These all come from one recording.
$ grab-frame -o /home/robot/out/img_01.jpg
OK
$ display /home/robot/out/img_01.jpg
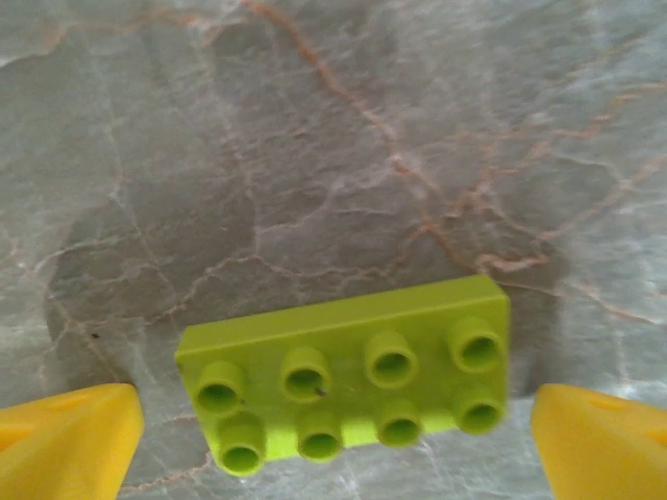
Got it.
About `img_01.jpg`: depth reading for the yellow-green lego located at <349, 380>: 8.0 cm
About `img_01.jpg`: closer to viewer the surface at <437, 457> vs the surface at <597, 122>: The surface at <597, 122>
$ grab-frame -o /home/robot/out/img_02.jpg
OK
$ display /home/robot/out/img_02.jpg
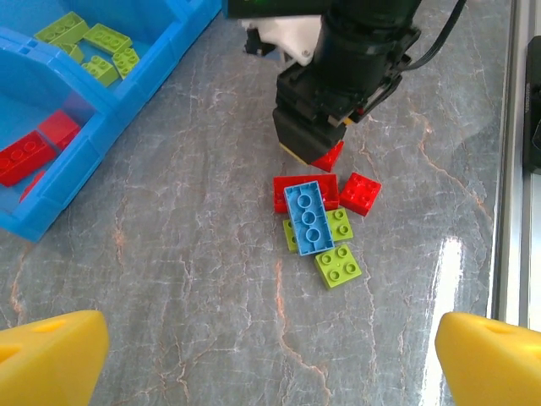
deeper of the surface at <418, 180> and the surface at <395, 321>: The surface at <418, 180>
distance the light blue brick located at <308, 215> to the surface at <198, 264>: 11.9 cm
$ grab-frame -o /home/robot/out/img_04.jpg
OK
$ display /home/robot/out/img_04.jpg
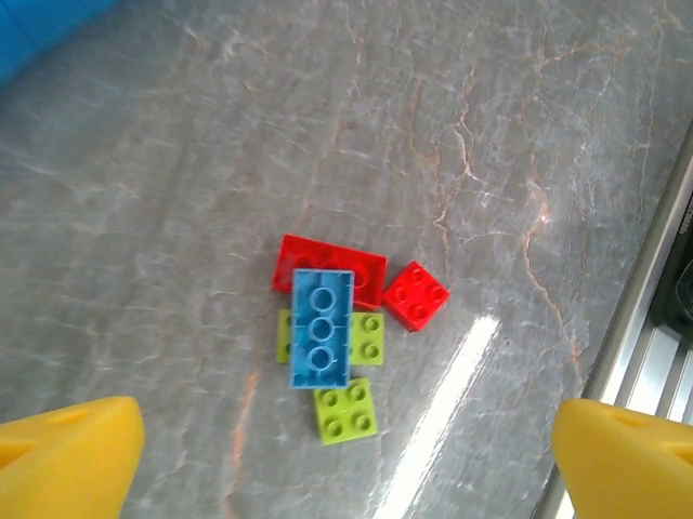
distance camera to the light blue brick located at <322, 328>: 23.3 cm
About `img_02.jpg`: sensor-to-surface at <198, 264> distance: 32.9 cm
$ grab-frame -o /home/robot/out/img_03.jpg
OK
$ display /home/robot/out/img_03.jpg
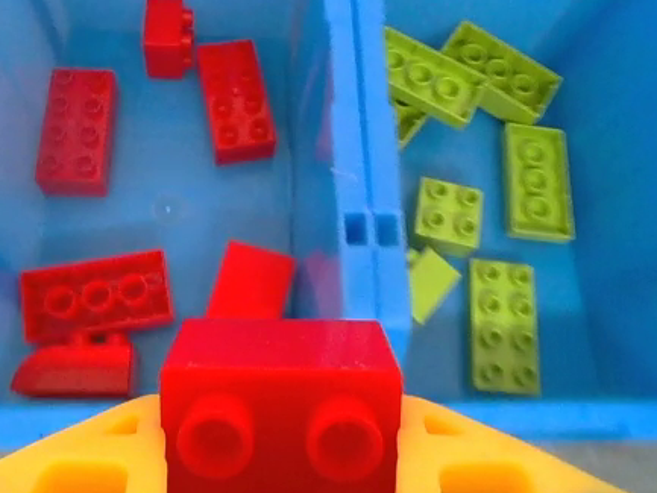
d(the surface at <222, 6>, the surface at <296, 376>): 28.3 cm
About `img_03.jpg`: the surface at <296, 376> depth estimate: 6.8 cm
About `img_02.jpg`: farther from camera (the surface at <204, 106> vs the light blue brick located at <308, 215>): The surface at <204, 106>
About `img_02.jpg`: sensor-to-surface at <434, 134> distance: 37.4 cm
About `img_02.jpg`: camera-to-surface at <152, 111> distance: 41.4 cm
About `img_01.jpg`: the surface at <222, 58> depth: 6.6 cm
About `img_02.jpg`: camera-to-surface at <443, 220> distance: 33.2 cm
